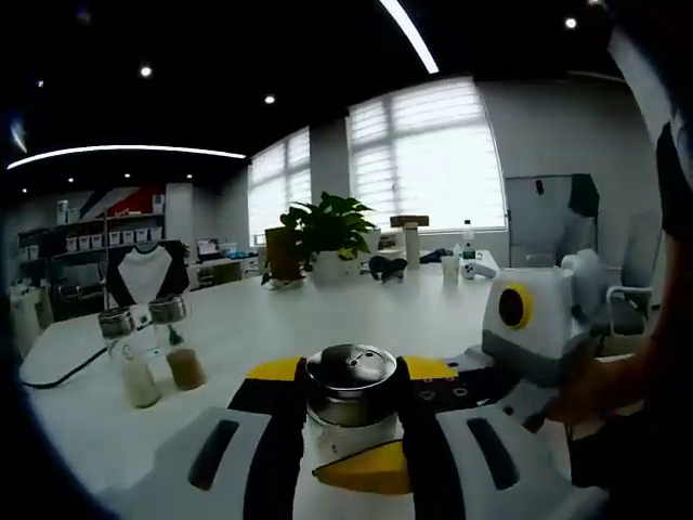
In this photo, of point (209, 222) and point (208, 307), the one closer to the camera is point (208, 307).
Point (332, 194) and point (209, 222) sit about 3.5 m from each other.
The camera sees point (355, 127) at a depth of 2.6 m.
